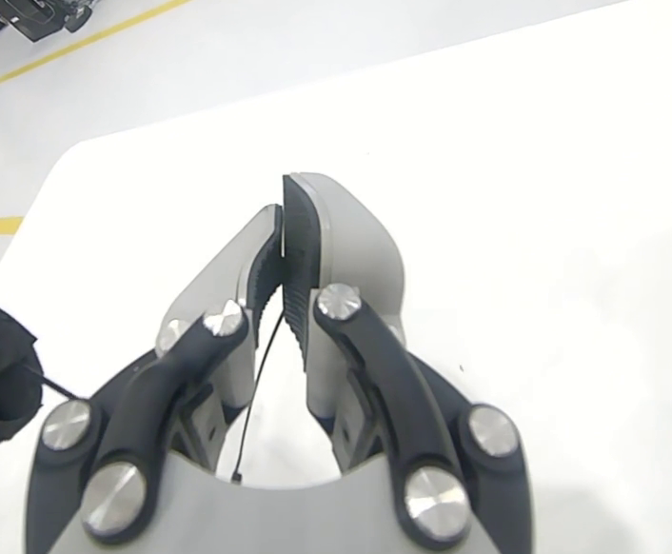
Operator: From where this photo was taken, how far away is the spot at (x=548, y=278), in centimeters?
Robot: 25.9 centimeters.
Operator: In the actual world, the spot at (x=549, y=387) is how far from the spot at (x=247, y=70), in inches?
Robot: 65.9 inches.
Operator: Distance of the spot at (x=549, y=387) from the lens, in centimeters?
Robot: 24.1 centimeters.
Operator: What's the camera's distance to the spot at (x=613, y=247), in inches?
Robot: 9.9 inches.
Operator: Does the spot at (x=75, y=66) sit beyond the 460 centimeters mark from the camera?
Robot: No.
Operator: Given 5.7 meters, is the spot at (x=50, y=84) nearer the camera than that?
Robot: Yes.
